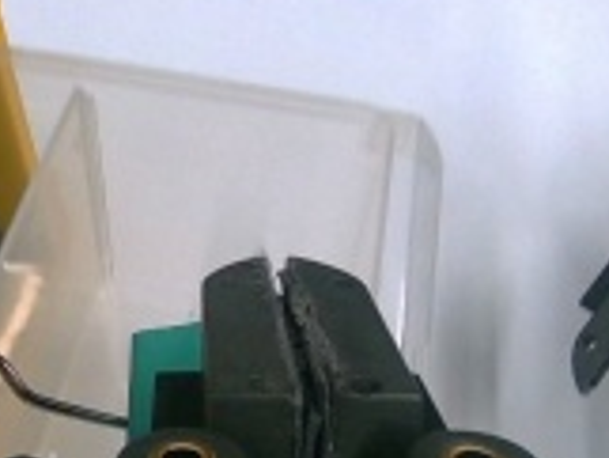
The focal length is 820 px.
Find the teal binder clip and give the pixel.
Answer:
(168, 369)

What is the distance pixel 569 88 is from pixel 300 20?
10.8 cm

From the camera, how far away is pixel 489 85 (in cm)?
33.1

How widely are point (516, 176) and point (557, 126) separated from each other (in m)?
0.031

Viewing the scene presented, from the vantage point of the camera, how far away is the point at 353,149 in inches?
7.21

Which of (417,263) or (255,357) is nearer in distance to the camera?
(255,357)

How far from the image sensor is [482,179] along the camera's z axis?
0.992 feet

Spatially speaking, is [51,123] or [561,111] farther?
[561,111]

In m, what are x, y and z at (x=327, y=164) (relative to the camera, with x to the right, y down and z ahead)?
(0.004, -0.014, 0.188)

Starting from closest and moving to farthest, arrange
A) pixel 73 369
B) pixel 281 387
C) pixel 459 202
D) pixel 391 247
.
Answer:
pixel 281 387, pixel 391 247, pixel 73 369, pixel 459 202

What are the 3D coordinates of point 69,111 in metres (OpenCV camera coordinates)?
(-0.050, -0.025, 0.172)

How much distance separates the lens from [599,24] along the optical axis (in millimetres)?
356

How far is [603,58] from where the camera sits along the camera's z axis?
1.128ft

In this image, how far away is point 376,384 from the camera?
0.083 meters

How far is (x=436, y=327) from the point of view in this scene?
265mm

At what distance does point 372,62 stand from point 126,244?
15.2 centimetres

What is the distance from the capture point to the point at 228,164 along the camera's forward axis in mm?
192

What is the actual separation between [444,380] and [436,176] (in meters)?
0.101
